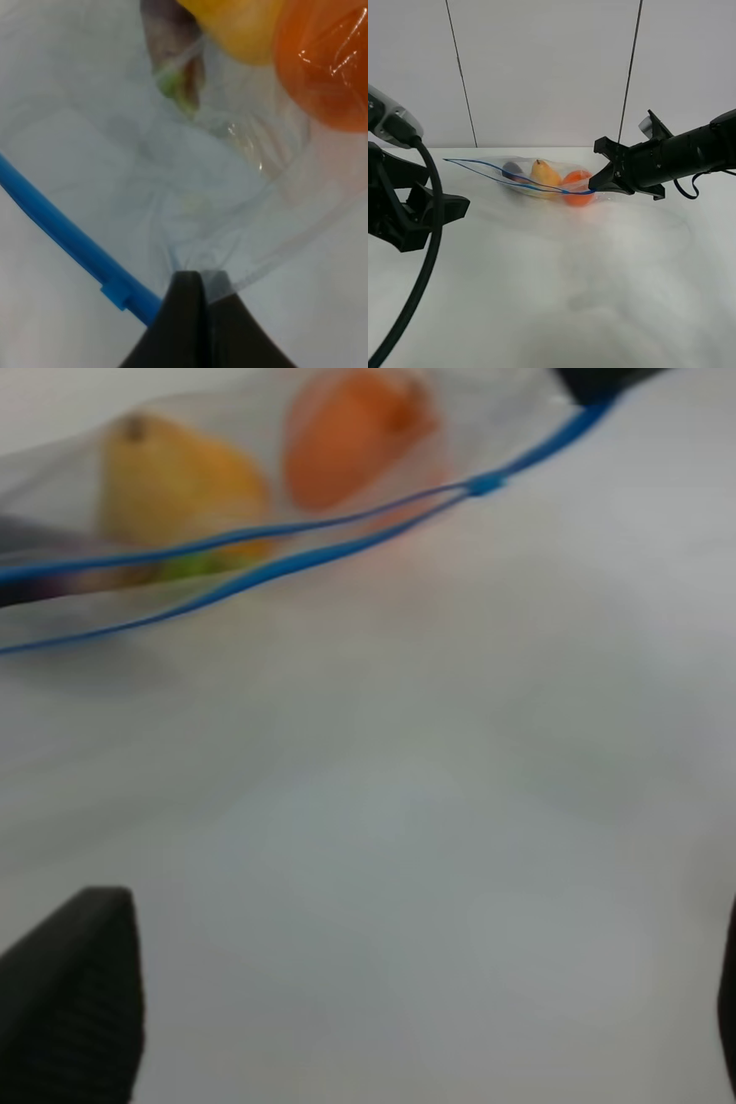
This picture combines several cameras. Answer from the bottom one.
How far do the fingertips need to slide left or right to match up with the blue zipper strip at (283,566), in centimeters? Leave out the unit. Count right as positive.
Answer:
-5.8
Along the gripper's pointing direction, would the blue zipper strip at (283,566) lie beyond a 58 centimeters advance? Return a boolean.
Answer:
false
